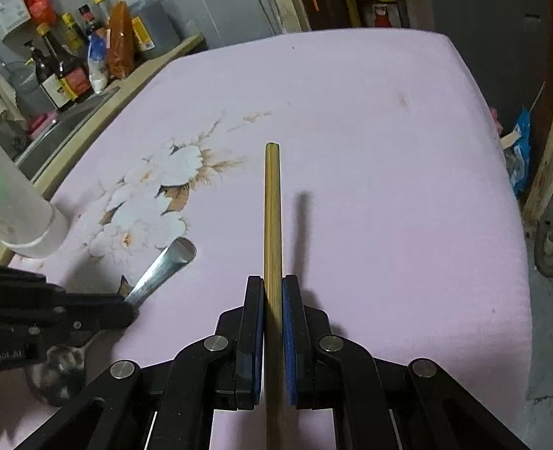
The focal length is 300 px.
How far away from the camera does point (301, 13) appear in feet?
1.863

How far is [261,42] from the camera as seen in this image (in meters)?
0.385

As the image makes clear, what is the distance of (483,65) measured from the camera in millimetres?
743

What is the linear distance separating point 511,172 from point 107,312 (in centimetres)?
117.0

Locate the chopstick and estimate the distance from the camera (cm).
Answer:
(271, 213), 13.5 cm

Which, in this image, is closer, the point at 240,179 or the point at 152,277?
the point at 152,277

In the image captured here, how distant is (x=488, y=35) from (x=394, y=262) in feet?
3.378

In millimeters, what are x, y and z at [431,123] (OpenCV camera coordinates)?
(113, -72, 189)

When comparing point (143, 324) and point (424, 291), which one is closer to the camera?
point (424, 291)

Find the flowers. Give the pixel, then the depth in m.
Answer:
[157,198], 0.232 m

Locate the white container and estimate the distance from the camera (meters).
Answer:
[25, 213], 0.221 meters

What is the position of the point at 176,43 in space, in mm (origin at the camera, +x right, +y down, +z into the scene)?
(-242, -439, 611)

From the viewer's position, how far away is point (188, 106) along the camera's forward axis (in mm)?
327

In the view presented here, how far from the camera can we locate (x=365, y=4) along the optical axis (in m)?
1.294

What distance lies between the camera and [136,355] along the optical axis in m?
0.152

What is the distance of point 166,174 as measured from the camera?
9.80 inches

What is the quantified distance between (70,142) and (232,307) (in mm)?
491

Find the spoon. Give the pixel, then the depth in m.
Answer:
(163, 267), 0.189 m

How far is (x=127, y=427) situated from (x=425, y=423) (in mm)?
69

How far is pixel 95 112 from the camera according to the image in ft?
1.647

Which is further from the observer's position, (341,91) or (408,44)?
(408,44)
